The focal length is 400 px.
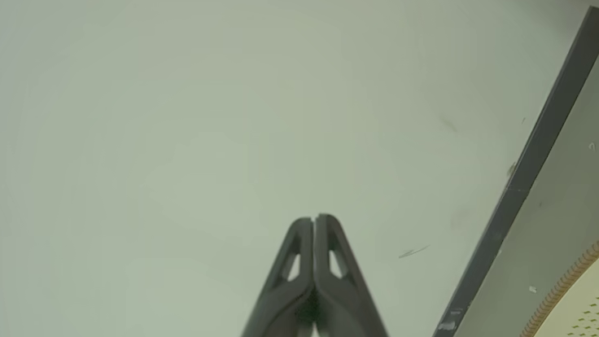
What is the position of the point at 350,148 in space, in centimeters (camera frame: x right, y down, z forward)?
(7.4, -2.8, 59.4)

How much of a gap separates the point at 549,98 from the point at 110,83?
1.946ft

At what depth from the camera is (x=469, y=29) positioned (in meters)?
0.524

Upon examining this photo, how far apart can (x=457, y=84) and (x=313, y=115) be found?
0.198m

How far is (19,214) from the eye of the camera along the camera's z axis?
59.4cm

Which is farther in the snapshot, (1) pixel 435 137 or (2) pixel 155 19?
(1) pixel 435 137

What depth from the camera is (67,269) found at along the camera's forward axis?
659 millimetres

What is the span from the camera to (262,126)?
56.3 cm

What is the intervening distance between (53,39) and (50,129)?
122 mm

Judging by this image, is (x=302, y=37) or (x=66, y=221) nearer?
(x=302, y=37)

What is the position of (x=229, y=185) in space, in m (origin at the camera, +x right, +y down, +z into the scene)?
(-0.105, 0.026, 0.608)

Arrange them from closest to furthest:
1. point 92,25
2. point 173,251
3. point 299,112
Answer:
point 92,25 < point 299,112 < point 173,251

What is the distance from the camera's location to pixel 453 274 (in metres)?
0.762

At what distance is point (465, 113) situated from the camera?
1.922 feet

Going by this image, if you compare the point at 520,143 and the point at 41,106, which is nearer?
the point at 41,106

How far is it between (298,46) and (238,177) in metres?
0.205

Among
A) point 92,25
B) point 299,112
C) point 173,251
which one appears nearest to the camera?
point 92,25

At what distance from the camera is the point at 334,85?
21.38 inches

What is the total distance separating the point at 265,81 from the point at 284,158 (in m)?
0.115

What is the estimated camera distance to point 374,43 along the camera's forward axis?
1.706 ft

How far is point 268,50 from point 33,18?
0.874 ft

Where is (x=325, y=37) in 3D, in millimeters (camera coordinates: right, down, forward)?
(32, -157, 510)

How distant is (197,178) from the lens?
59.6 cm
